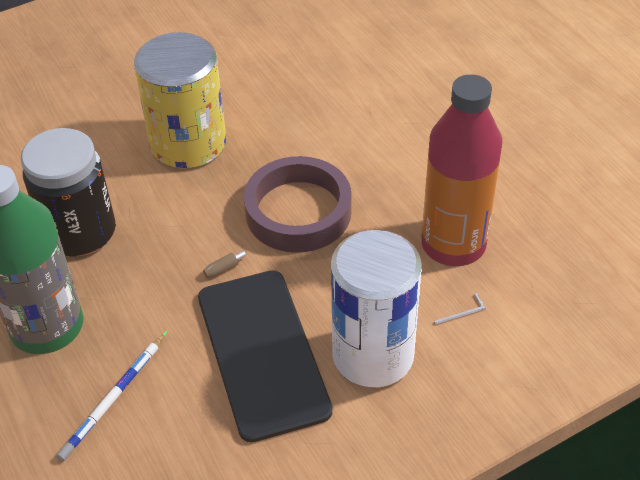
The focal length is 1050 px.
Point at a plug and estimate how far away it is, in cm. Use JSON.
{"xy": [223, 264], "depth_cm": 91.0}
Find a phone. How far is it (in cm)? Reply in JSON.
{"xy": [264, 356], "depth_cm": 85.0}
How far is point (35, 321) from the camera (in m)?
0.832
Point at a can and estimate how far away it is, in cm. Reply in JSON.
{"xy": [374, 307], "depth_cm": 75.4}
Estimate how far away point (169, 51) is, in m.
0.945
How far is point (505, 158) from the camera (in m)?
1.004
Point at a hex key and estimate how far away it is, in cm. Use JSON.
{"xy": [463, 313], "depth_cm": 88.1}
